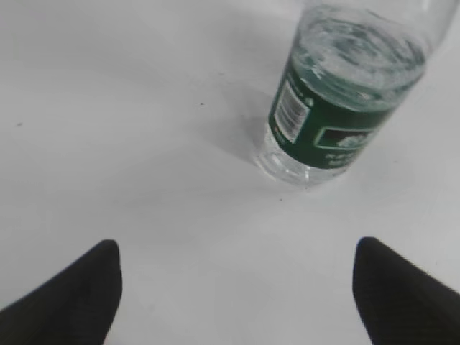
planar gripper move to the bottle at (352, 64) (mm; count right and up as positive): 52, 59
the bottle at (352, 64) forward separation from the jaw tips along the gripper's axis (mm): 67
